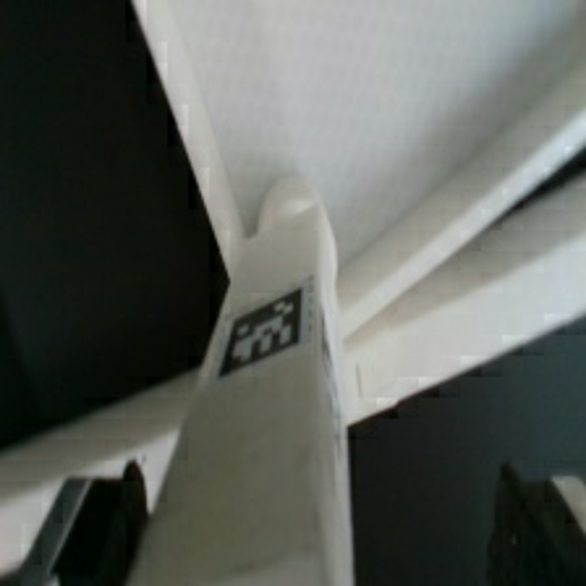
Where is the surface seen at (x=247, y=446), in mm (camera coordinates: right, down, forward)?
(-10, 18, 84)

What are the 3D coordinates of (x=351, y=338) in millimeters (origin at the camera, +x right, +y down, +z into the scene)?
(24, 12, 181)

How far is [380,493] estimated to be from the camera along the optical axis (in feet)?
0.76

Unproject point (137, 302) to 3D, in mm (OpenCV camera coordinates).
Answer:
(-76, 4, 197)

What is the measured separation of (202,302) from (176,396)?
0.03 m

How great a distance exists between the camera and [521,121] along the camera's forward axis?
0.19 meters

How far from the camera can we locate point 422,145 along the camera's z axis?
0.617 feet

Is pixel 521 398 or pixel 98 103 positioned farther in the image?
pixel 521 398

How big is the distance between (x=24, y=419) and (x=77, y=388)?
2.8cm

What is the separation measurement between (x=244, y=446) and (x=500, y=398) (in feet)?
0.61

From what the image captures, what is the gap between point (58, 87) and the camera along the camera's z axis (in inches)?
6.82

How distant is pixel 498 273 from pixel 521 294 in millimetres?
12

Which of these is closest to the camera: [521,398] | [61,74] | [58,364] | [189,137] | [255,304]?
[255,304]

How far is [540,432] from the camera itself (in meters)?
0.23

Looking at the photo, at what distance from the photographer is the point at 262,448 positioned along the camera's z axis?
8.2 cm

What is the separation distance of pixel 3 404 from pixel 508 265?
23.9 cm

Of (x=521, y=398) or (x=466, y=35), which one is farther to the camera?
(x=521, y=398)

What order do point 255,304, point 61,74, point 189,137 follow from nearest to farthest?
point 255,304, point 189,137, point 61,74

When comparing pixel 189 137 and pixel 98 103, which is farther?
pixel 98 103

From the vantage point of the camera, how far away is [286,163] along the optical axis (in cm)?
18.5

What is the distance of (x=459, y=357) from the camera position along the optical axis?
18.3cm

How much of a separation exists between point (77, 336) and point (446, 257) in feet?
0.56

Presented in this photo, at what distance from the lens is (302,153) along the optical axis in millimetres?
184
